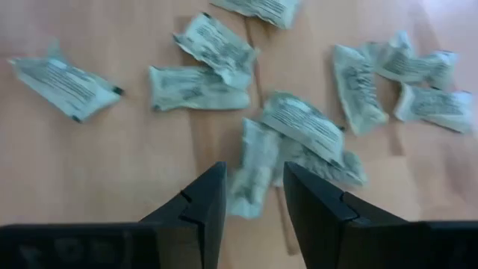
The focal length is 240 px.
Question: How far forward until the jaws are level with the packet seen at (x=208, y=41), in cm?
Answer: 6.3

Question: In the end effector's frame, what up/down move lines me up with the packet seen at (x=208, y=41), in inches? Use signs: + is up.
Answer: 2.2

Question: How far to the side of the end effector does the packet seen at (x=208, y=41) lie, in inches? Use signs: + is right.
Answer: -1.1

